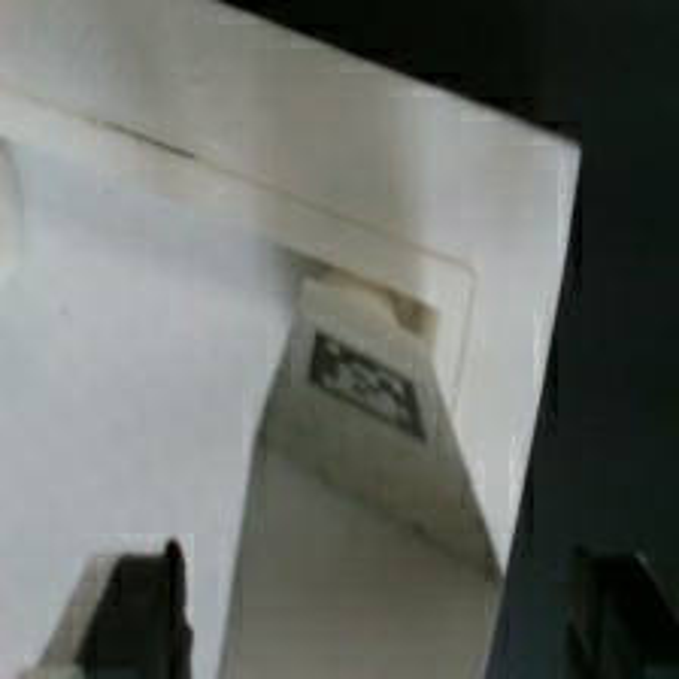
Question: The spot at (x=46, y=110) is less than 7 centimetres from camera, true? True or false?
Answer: False.

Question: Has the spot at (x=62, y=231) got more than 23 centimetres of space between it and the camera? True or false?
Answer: False.

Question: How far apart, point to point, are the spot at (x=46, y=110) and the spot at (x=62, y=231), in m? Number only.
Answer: 0.033

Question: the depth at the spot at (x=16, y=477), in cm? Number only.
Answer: 15.1

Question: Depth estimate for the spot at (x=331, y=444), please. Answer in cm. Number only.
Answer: 7.5

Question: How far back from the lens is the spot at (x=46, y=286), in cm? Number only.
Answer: 14.3

